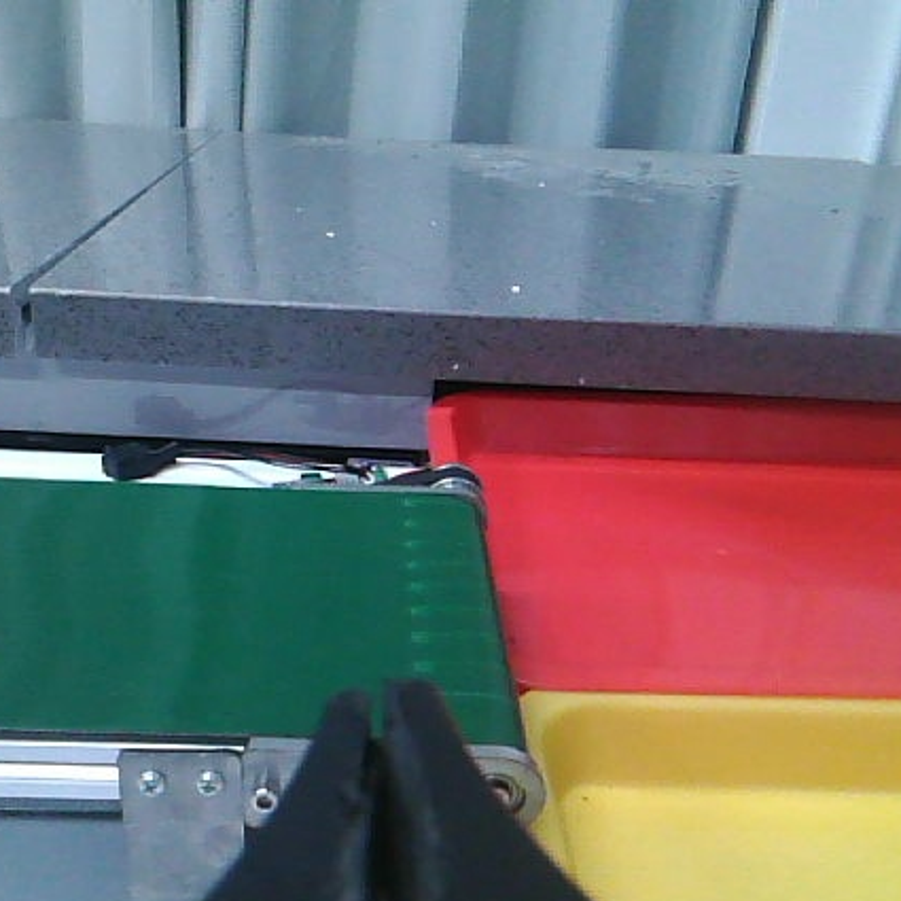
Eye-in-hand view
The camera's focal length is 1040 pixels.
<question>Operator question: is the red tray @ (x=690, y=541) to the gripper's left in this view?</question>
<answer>no</answer>
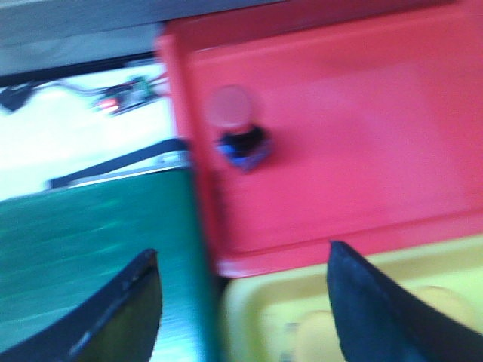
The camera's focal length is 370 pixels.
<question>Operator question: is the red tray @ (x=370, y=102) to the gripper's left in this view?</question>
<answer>no</answer>
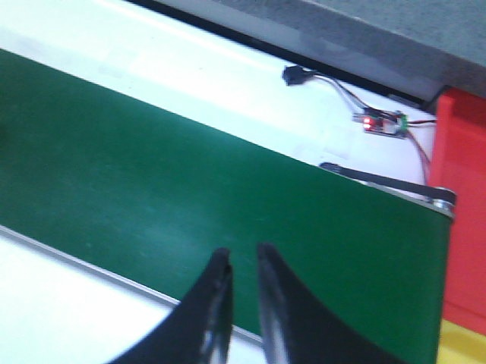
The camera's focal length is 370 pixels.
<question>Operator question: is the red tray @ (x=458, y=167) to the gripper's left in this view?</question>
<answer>no</answer>
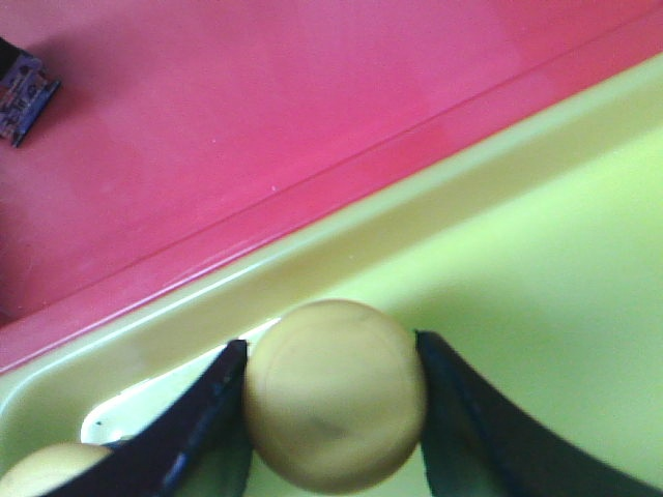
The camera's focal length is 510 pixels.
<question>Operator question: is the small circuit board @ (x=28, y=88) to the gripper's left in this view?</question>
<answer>yes</answer>
